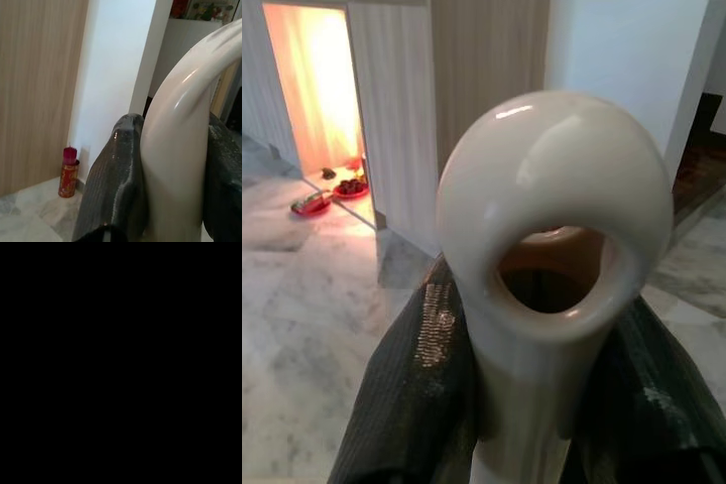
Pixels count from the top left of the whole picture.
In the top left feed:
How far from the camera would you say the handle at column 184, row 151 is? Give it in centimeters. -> 5.7cm
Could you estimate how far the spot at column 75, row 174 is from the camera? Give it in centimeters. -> 123.4cm
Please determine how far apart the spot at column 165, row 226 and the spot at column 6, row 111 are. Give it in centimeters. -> 111.5cm
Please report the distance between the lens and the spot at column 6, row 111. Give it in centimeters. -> 102.3cm
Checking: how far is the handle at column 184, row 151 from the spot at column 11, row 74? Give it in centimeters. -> 108.6cm
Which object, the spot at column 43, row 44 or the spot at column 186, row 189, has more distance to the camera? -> The spot at column 43, row 44
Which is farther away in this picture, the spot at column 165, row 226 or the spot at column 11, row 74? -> The spot at column 11, row 74
